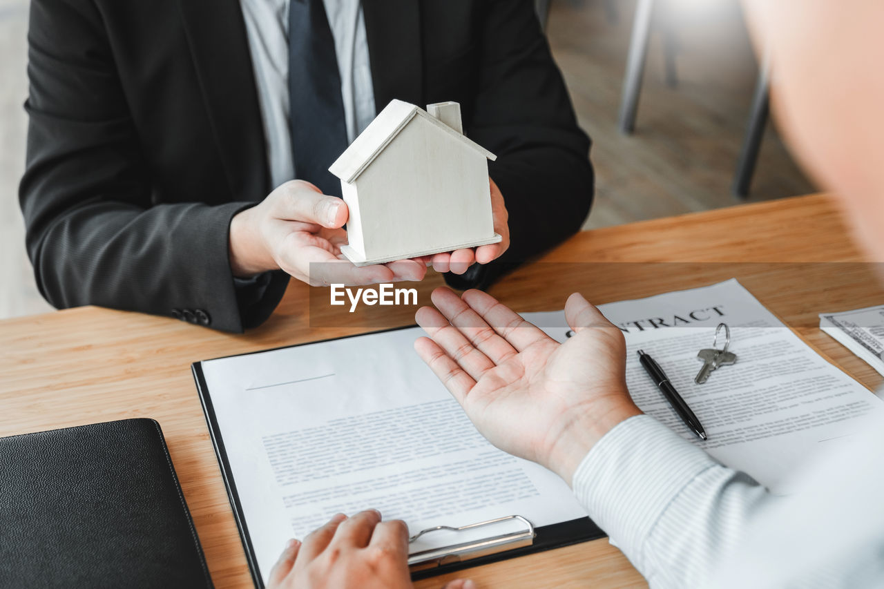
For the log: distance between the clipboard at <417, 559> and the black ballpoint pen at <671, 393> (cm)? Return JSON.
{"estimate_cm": 28.1}
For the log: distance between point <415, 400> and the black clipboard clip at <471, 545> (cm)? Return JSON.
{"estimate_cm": 17.3}
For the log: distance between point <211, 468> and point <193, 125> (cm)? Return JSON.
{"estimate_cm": 47.8}
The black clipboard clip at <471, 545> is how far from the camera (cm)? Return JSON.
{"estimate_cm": 75.3}
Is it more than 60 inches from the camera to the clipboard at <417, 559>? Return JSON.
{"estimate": false}
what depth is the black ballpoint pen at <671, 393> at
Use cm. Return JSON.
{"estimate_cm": 88.9}
